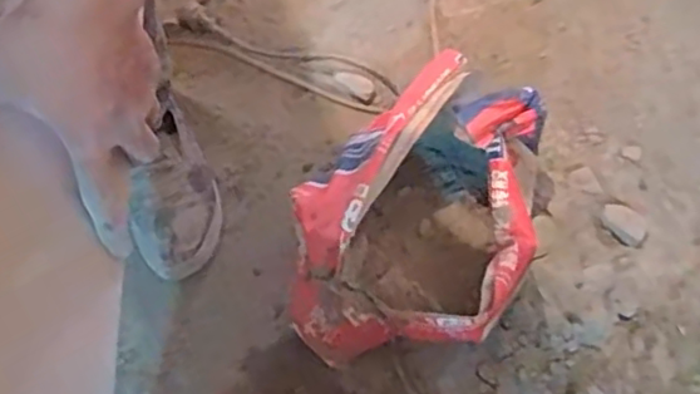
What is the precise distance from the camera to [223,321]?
877 mm

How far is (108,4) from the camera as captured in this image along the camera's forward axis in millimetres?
409

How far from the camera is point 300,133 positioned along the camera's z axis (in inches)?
38.47

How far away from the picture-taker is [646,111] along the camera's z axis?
3.236 ft

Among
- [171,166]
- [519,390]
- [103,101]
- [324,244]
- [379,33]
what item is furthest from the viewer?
[379,33]

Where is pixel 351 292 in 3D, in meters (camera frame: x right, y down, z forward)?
(0.002, 0.092, 0.716)

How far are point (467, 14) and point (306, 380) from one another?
1.811 ft

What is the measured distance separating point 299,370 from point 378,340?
9.9 cm

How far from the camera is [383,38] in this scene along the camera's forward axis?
103.8 cm

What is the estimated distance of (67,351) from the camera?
0.478 meters

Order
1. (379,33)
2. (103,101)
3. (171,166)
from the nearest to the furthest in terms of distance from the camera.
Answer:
(103,101) → (171,166) → (379,33)

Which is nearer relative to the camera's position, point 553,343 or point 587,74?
point 553,343

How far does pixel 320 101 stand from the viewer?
997 millimetres

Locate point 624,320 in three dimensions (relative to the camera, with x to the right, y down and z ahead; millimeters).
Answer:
(320, 144, 871)

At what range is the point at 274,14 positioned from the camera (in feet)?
3.455

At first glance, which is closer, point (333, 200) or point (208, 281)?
point (333, 200)

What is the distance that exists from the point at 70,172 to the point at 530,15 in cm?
72.4

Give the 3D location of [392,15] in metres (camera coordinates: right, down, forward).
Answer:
(0.060, -0.258, 1.059)

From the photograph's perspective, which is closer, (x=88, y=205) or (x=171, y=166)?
(x=88, y=205)

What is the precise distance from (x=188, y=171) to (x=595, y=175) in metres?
0.516

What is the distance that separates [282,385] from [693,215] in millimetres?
538

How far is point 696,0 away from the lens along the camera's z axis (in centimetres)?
104.0

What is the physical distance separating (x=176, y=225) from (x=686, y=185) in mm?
635
